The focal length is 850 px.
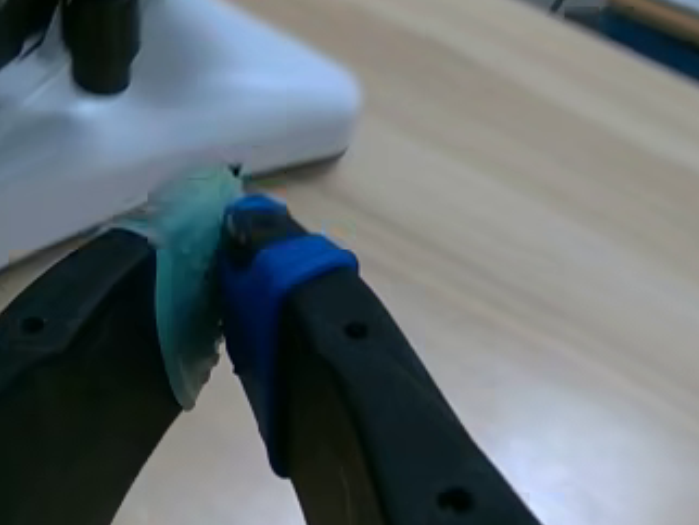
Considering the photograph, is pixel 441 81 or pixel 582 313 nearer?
pixel 582 313

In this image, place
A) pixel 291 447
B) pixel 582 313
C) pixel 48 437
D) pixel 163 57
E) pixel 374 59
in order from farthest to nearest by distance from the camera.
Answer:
1. pixel 374 59
2. pixel 582 313
3. pixel 163 57
4. pixel 291 447
5. pixel 48 437

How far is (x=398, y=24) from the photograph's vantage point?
19.57 inches

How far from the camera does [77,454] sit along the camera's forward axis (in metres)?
0.092

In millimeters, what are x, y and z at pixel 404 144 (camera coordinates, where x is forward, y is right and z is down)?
(441, 28, -62)

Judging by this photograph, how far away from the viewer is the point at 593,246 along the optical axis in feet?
1.409

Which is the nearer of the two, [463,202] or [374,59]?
[463,202]

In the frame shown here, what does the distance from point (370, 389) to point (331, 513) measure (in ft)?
0.049

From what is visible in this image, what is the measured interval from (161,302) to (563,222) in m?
0.352

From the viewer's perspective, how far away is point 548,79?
49.8cm

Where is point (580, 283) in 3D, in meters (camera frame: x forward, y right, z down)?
(0.415, 0.110, 0.009)

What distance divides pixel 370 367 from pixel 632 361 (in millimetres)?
336

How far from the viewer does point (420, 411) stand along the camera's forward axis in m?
0.080

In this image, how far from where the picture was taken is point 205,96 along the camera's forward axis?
0.356 metres

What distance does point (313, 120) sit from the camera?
38.5cm

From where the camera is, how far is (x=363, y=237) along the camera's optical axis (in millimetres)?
401

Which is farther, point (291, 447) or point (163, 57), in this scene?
point (163, 57)

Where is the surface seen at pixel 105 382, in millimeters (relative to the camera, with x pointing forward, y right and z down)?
(97, -28, 14)

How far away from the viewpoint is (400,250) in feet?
1.316

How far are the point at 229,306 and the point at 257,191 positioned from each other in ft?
0.939

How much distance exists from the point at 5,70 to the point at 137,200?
0.077 metres

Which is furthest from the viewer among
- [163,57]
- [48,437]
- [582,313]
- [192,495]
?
[582,313]

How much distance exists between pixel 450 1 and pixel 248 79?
0.204 metres
